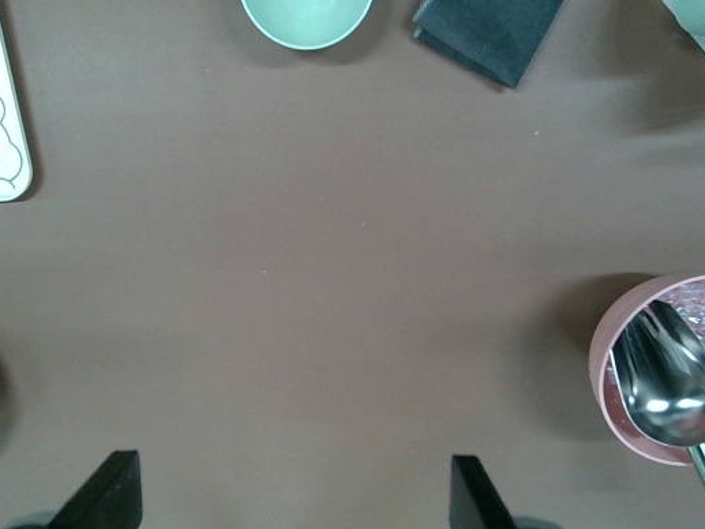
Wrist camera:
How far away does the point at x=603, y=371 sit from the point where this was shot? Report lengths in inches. The camera is 19.9 in from the point at x=603, y=371.
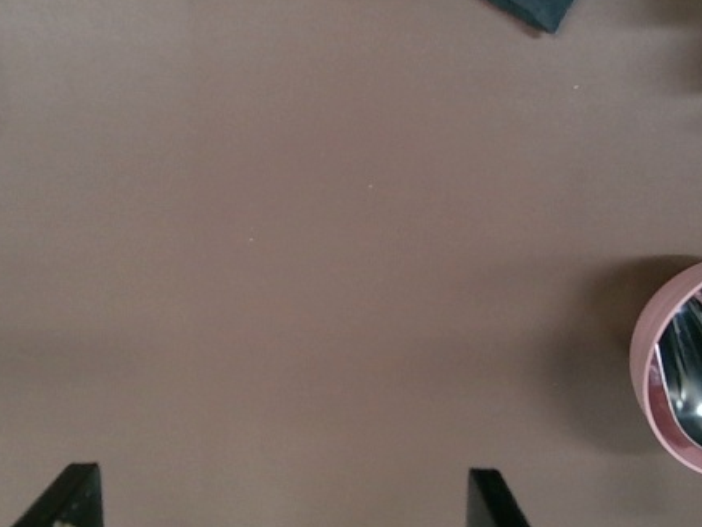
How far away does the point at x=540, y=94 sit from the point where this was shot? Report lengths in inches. The camera is 21.3 in from the point at x=540, y=94.
